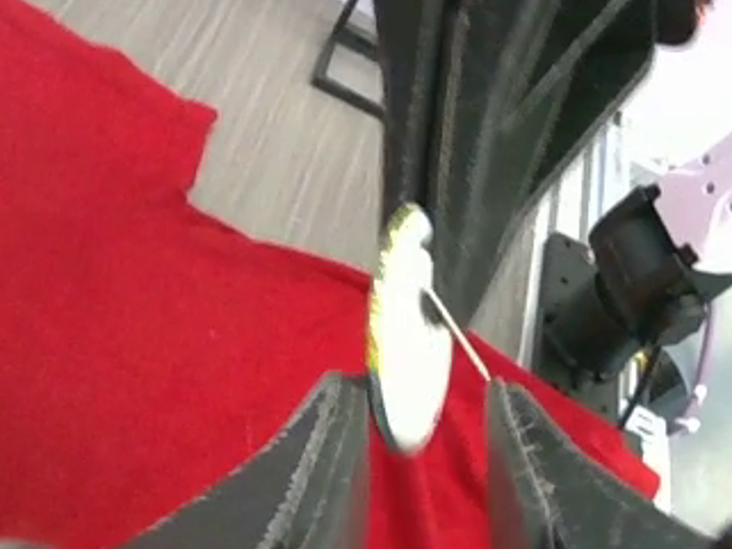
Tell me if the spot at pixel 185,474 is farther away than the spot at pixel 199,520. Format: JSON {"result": true}
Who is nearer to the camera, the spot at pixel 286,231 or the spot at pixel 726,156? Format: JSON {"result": "spot at pixel 726,156"}
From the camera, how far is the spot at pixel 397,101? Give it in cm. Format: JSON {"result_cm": 16.1}
